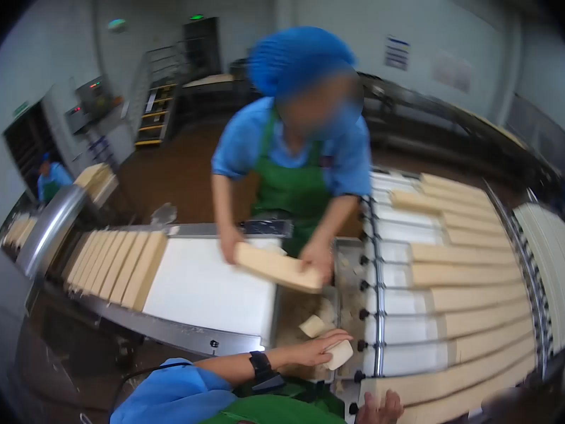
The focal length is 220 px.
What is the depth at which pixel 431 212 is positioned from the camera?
0.824 meters

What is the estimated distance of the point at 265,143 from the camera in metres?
0.635

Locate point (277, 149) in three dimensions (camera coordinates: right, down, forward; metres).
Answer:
(-0.014, -0.186, 0.629)

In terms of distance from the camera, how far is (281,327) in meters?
1.319

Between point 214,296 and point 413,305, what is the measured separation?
26.12 inches

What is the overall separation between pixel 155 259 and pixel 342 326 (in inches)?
47.27

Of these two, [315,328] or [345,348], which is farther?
[315,328]

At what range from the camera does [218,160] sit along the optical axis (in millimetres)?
740

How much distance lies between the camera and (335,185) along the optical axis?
69.4cm

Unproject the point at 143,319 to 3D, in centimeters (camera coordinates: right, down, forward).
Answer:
(-52.6, 40.0, 62.0)

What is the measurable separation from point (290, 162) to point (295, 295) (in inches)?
36.48

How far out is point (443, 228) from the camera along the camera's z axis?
0.748 meters

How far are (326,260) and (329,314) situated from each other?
31.26 inches

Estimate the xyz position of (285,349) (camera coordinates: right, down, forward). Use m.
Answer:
(0.006, 0.291, 0.397)

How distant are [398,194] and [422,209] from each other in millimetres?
137

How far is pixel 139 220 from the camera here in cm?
228.5

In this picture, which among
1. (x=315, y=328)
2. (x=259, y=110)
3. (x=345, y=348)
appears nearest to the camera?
(x=345, y=348)

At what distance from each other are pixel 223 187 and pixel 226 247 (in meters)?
0.223

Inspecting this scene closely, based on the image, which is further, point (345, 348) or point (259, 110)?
point (259, 110)

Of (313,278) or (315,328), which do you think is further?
(315,328)

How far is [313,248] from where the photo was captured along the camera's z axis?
0.634m

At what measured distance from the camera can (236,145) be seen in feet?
2.247

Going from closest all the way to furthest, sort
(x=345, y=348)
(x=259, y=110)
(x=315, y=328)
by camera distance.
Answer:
(x=345, y=348), (x=259, y=110), (x=315, y=328)
